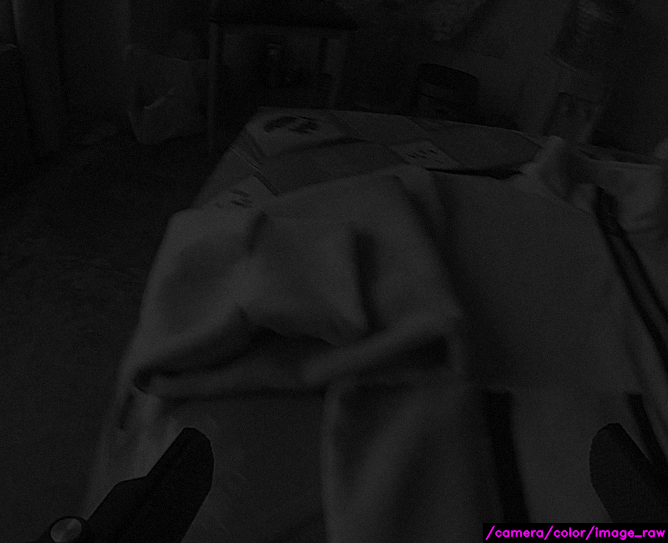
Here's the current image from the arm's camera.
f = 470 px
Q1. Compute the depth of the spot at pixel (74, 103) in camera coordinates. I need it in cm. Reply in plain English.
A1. Looking through the camera, the spot at pixel (74, 103) is about 143.0 centimetres away.

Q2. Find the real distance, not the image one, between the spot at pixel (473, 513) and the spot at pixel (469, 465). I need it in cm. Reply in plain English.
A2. Between the spot at pixel (473, 513) and the spot at pixel (469, 465), the distance is 2.7 centimetres.

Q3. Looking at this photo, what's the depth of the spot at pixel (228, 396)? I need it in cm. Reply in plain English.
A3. The range from the camera to the spot at pixel (228, 396) is 24.6 centimetres.

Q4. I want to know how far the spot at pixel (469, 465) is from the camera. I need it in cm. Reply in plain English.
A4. The estimated depth of the spot at pixel (469, 465) from the camera is 21.6 centimetres.

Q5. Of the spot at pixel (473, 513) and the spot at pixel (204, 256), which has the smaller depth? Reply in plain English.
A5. Comparing the spot at pixel (473, 513) with the spot at pixel (204, 256), the nearer to the camera is the spot at pixel (473, 513).

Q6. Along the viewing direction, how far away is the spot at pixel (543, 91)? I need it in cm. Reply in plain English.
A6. From where the picture was taken, the spot at pixel (543, 91) is about 169.8 centimetres away.

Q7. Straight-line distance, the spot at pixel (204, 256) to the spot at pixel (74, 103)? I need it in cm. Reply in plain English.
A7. The 3D distance between the spot at pixel (204, 256) and the spot at pixel (74, 103) comes to 153.7 centimetres.

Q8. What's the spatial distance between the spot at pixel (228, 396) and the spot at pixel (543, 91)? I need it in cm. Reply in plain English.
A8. From the spot at pixel (228, 396) to the spot at pixel (543, 91) it is 188.8 centimetres.

